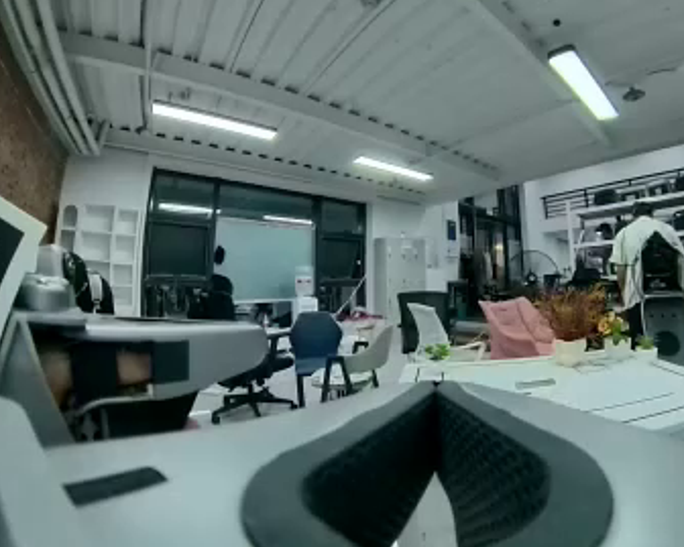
Operator: how far pixel (361, 1) from pixel (566, 143)
I need it in meters. A rough figure will do.
Robot: 3.1 meters
Operator: How far apart are pixel (412, 188) and pixel (377, 269) in real space, point to point, in meters? A rough figure will do.
Robot: 1.5 meters
Operator: Need to know the nearer one: pixel (377, 269) or pixel (505, 7).
Robot: pixel (505, 7)
Operator: i need the depth for pixel (361, 1)
I need it in meters. A rough figure will do.
Robot: 1.6 meters
Operator: Pixel (412, 188) is how far from the camera, in meters? A rough figure will do.
Robot: 4.7 meters
Operator: i need the depth for pixel (566, 143)
I need it in meters. A rough figure will do.
Robot: 3.0 meters
